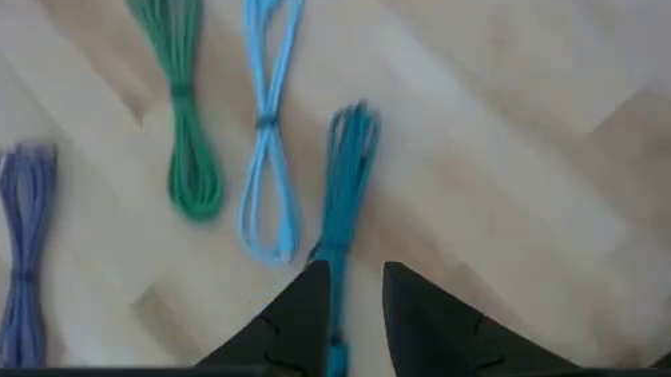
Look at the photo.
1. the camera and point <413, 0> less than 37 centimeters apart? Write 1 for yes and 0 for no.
1
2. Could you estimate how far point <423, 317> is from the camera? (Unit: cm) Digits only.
7.6
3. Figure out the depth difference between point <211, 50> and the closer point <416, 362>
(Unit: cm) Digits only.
18.4
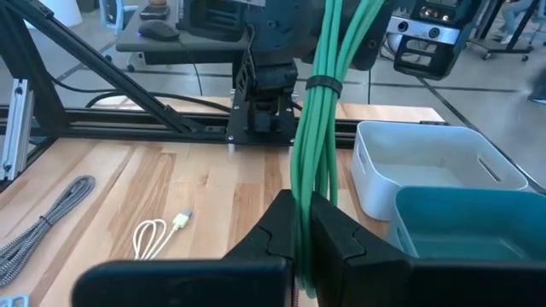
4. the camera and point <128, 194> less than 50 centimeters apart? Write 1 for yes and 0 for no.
1
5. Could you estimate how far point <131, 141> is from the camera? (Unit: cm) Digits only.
48.7
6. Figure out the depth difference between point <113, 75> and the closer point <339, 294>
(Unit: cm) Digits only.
35.4
